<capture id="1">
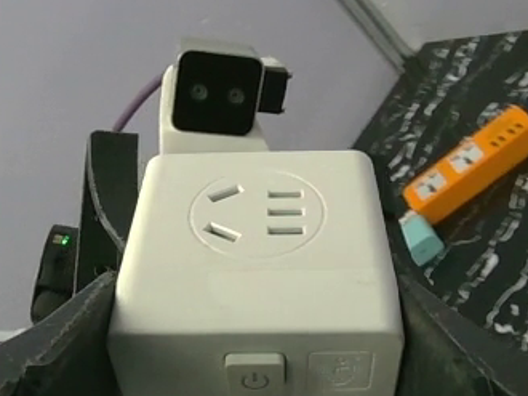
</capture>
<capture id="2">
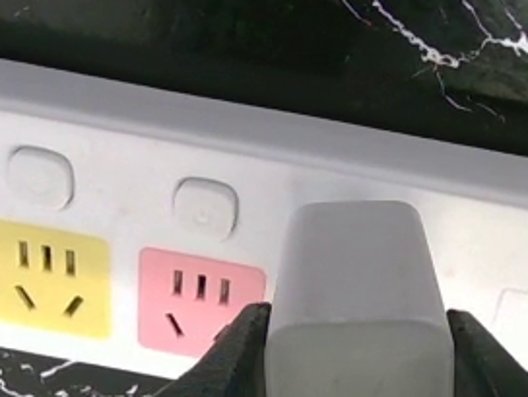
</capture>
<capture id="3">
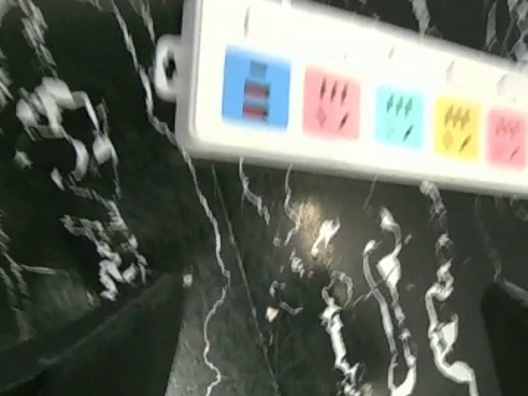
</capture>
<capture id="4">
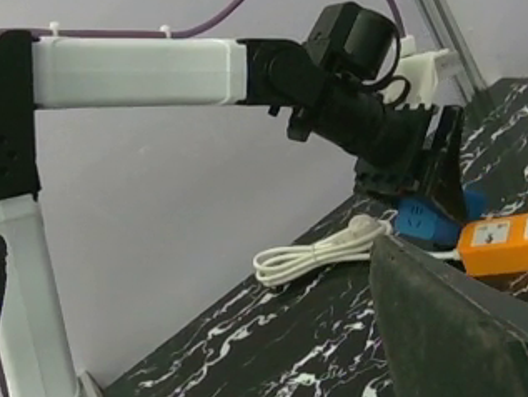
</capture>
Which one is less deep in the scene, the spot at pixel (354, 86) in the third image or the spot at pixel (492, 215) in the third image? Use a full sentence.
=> Between the spot at pixel (354, 86) in the third image and the spot at pixel (492, 215) in the third image, the one closer to the camera is the spot at pixel (354, 86) in the third image.
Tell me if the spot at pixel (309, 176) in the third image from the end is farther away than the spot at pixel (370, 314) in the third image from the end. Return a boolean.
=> True
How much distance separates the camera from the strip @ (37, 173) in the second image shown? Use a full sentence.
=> The image puts the strip @ (37, 173) in the second image shown at a depth of 19.9 centimeters.
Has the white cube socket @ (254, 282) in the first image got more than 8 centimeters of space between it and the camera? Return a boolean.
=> True
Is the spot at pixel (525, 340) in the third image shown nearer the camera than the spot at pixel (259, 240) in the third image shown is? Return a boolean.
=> True
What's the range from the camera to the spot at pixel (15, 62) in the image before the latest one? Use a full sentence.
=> From the lens, the spot at pixel (15, 62) in the image before the latest one is about 26.8 centimeters away.
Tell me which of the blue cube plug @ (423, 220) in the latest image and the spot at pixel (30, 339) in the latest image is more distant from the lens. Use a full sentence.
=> Depth comparison of the blue cube plug @ (423, 220) in the latest image and the spot at pixel (30, 339) in the latest image: the farther is the blue cube plug @ (423, 220) in the latest image.
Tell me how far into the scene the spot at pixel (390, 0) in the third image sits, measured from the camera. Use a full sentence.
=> Looking through the camera, the spot at pixel (390, 0) in the third image is about 35.0 centimeters away.
